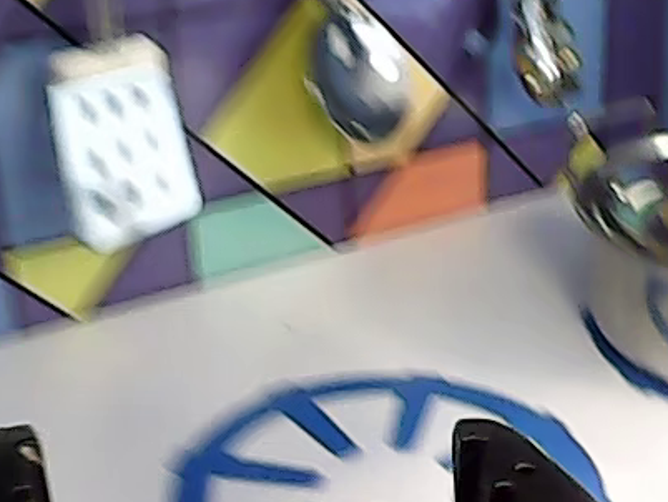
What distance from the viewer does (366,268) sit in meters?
0.351

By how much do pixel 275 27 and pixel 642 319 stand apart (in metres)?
0.138

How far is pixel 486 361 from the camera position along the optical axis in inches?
11.60

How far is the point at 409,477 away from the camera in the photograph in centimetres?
24.9

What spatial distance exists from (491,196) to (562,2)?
7.3 centimetres

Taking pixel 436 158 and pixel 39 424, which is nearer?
pixel 39 424

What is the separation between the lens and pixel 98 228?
29.6cm

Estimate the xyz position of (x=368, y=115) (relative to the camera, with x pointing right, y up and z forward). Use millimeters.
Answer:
(10, 39, 313)

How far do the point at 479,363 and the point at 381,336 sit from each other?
0.031 meters

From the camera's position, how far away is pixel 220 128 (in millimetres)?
328

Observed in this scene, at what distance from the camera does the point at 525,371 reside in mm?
289

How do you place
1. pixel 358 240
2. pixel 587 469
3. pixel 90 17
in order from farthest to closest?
1. pixel 358 240
2. pixel 90 17
3. pixel 587 469

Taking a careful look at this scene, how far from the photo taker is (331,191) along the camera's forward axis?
357 mm

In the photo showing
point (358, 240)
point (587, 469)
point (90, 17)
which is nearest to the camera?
point (587, 469)

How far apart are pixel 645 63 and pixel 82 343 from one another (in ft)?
0.770

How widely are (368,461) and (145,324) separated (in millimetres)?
97

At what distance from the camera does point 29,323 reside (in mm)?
321

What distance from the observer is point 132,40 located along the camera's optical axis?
0.304 meters

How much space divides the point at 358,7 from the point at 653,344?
5.47 inches

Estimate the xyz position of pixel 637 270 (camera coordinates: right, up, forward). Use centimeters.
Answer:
(7.5, -0.5, 26.8)

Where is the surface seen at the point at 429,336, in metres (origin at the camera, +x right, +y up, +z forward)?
(0.027, -0.024, 0.309)

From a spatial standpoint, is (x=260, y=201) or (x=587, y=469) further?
(x=260, y=201)
